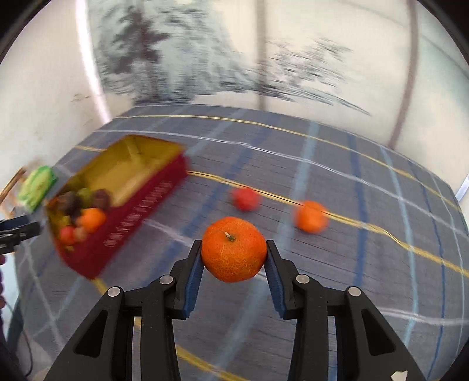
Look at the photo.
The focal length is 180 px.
(1) How wide is the dimpled round orange @ (233, 245) where the fingers would close on it?
Options: 10 centimetres | 4 centimetres | 6 centimetres | 16 centimetres
Solution: 4 centimetres
(2) how far away is the dimpled round orange @ (233, 245) from the camera in this shot
Options: 10 centimetres | 5 centimetres | 3 centimetres
Solution: 10 centimetres
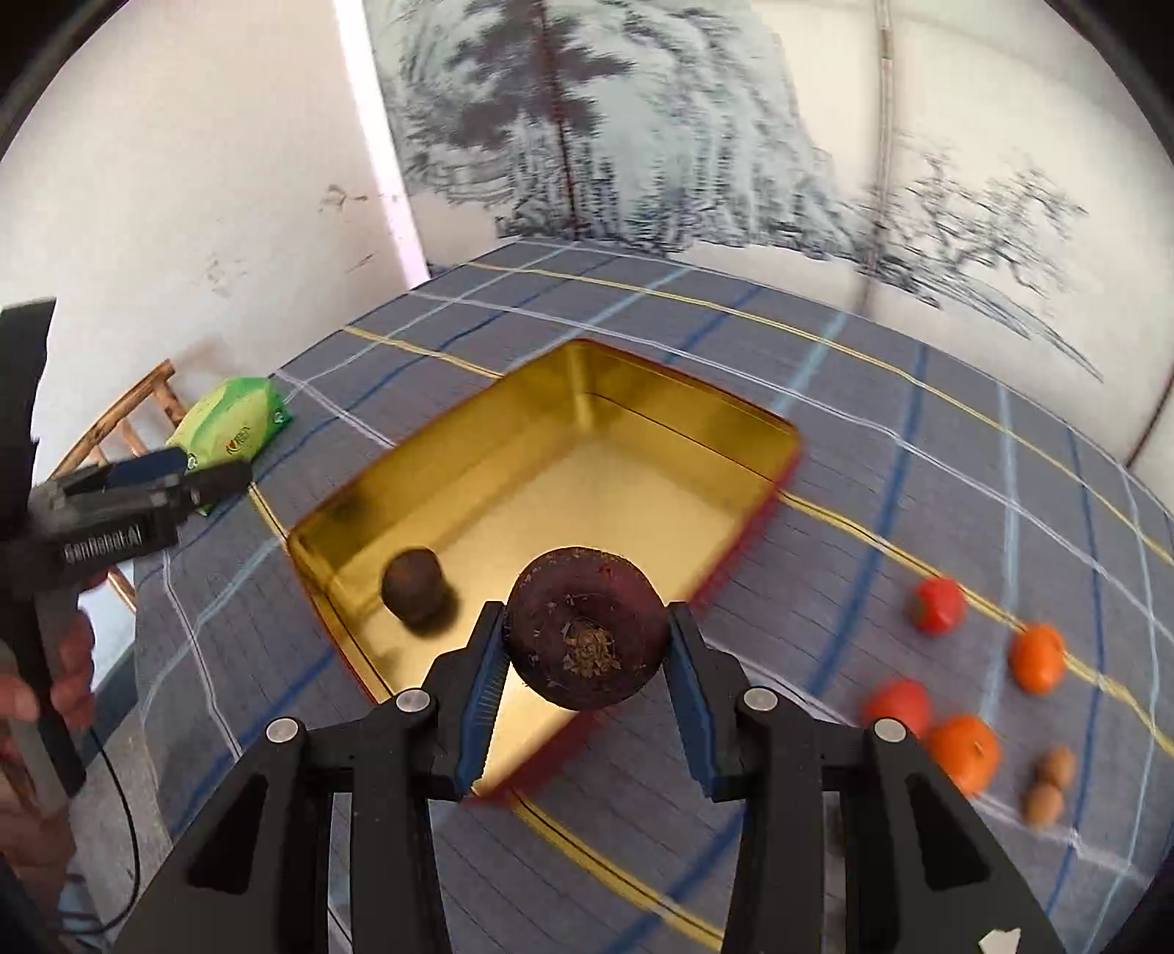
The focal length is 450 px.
(3) How wide is the dark fruit @ (585, 617) where the fingers would close on it (cm)? Roughly is fine.
Solution: 4 centimetres.
(4) how far away is the dark fruit @ (585, 617) from the camera in this shot
Options: 10 centimetres | 21 centimetres | 5 centimetres
Solution: 10 centimetres
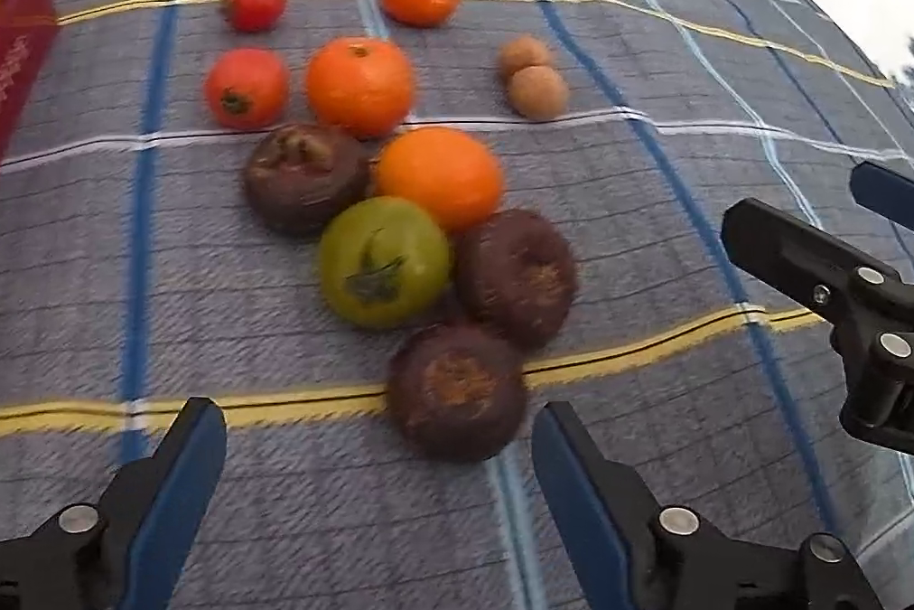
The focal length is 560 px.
(5) How wide is the green tomato where the fingers would close on it?
Options: 8 centimetres | 2 centimetres | 17 centimetres | 4 centimetres
Solution: 4 centimetres
(6) how far away is the green tomato from the camera in this shot
Options: 14 centimetres | 21 centimetres
Solution: 14 centimetres
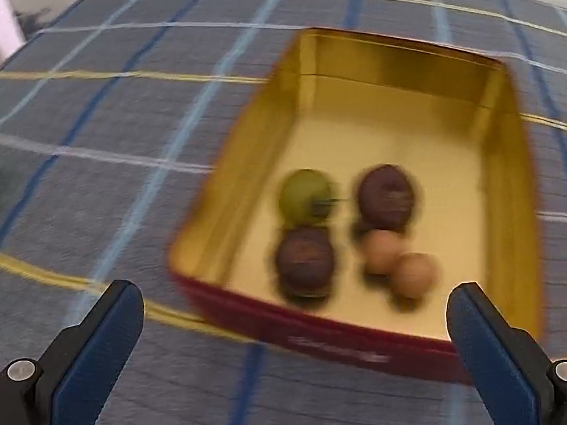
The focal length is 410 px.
(7) How wide is the dark brown wrinkled fruit @ (385, 198) where the fingers would close on it?
Options: 2 centimetres | 4 centimetres
Solution: 4 centimetres
(8) how far away is the dark brown wrinkled fruit @ (385, 198) from the camera in this shot
Options: 84 centimetres | 44 centimetres | 23 centimetres
Solution: 23 centimetres
